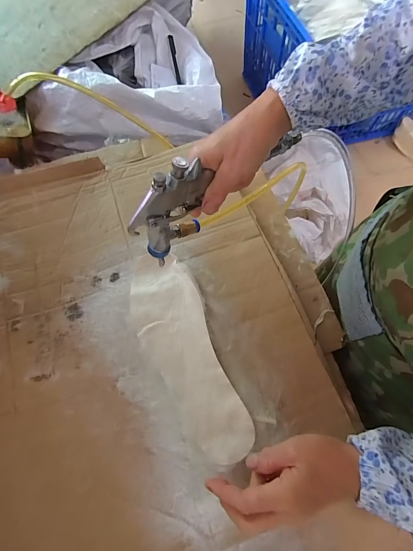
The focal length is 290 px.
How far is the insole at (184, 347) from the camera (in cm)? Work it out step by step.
Edge pixels: (144, 254), (230, 466)
Physical size ≈ 28.9 cm
Apparent size = sqrt((230 - 144)^2 + (466 - 254)^2) = 229 px
Depth = focal length * physical size / apparent size = 290 * 28.9 / 229 = 36.6 cm
